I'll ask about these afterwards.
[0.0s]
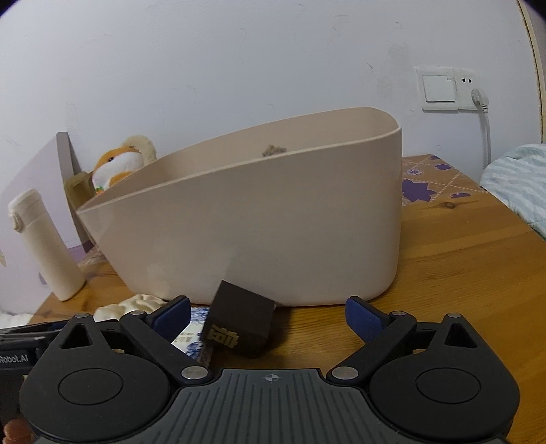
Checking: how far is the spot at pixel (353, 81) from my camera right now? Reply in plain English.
The distance between the lens and the spot at pixel (353, 81) is 37.2 centimetres.

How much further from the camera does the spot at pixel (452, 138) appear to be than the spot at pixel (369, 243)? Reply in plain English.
Along the viewing axis, the spot at pixel (452, 138) lies beyond the spot at pixel (369, 243) by 25.2 centimetres.

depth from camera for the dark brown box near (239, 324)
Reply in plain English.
Along the camera's viewing axis, the dark brown box near (239, 324) is 14.3 centimetres out.

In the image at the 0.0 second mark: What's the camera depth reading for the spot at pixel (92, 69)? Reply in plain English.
The spot at pixel (92, 69) has a depth from the camera of 37.1 centimetres.

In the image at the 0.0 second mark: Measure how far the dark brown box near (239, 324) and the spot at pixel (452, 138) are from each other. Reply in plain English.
Measured point to point, the dark brown box near (239, 324) and the spot at pixel (452, 138) are 52.4 centimetres apart.

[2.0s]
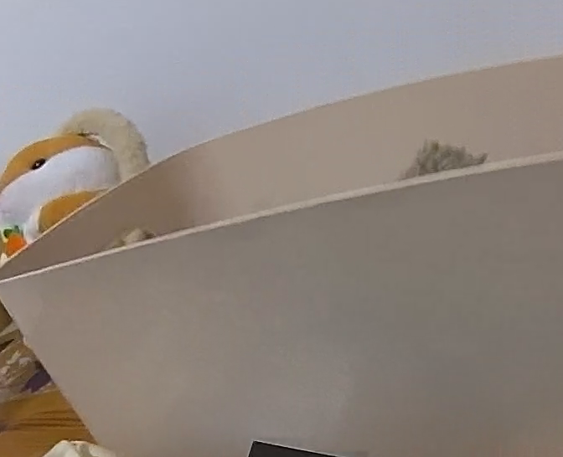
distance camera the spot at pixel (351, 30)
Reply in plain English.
From the viewpoint of this photo, the spot at pixel (351, 30) is 49.0 centimetres away.

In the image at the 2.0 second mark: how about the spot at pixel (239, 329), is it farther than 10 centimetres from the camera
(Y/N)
Y.

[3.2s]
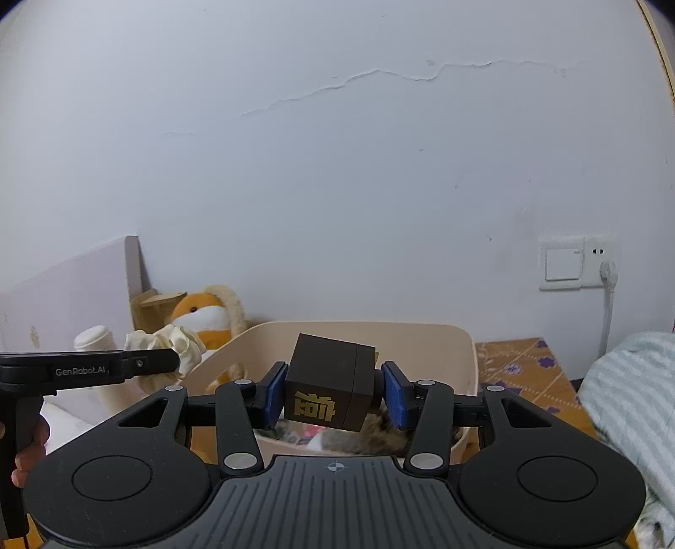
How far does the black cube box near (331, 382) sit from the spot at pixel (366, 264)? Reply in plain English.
Measured point to point, the spot at pixel (366, 264) and the black cube box near (331, 382) are 40.5 centimetres apart.

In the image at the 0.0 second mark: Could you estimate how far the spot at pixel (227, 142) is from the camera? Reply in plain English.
Looking through the camera, the spot at pixel (227, 142) is about 32.5 centimetres away.

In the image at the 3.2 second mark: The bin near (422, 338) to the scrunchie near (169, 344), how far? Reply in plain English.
The vector from the bin near (422, 338) to the scrunchie near (169, 344) has a length of 27.3 centimetres.

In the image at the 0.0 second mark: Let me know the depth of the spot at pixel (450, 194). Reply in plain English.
The z-distance from the camera to the spot at pixel (450, 194) is 27.3 centimetres.

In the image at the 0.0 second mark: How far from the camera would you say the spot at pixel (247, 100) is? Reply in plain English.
The camera sees the spot at pixel (247, 100) at a depth of 41.3 centimetres.

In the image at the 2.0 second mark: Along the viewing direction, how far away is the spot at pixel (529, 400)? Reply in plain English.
Relative to the camera, the spot at pixel (529, 400) sits at a depth of 17.7 centimetres.

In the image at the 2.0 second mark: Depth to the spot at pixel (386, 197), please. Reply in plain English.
The distance from the camera to the spot at pixel (386, 197) is 16.1 centimetres.

